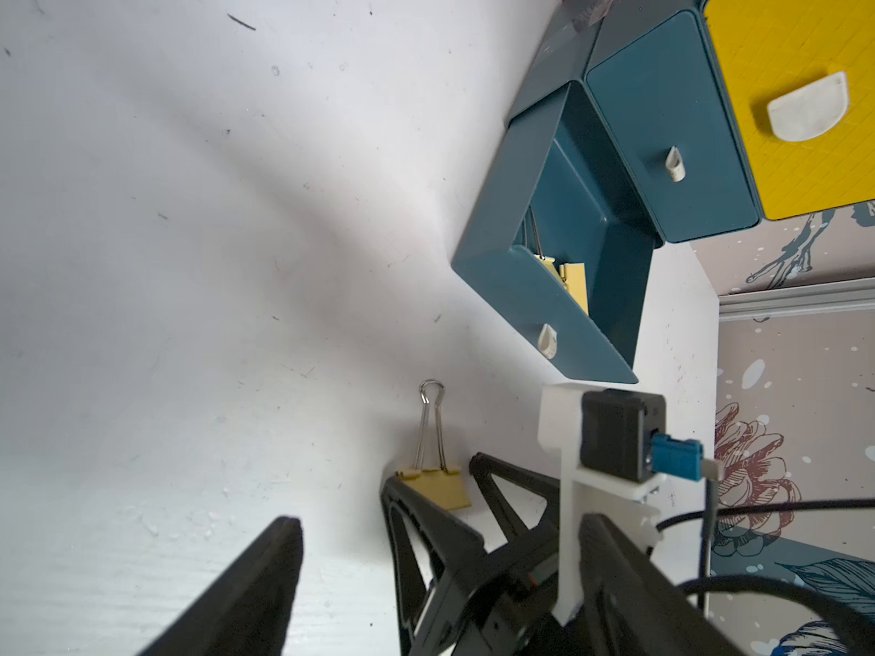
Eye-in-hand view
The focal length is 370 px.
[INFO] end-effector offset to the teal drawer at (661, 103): right: 162 millimeters, up: 99 millimeters and forward: 247 millimeters
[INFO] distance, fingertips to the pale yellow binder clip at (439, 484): 156 millimeters
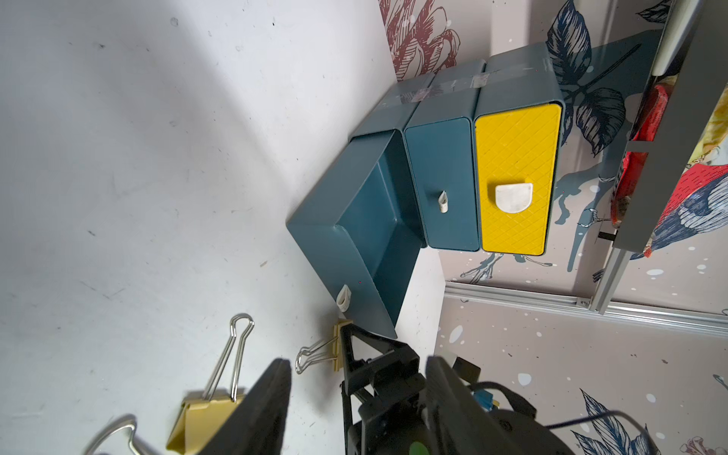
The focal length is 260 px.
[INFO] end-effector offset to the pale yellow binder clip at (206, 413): left: 105 millimeters, down: 100 millimeters and forward: 39 millimeters
